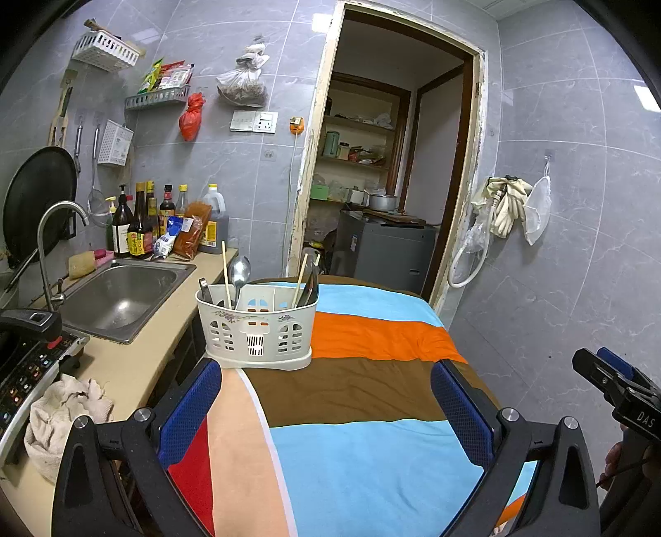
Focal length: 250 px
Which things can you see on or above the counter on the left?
Bottles, sink, faucet, sponge, cloth, hanging pan
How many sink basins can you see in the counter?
One
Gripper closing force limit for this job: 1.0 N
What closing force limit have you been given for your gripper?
1.0 N
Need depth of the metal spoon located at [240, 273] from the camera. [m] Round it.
0.41
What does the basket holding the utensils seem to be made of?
Plastic
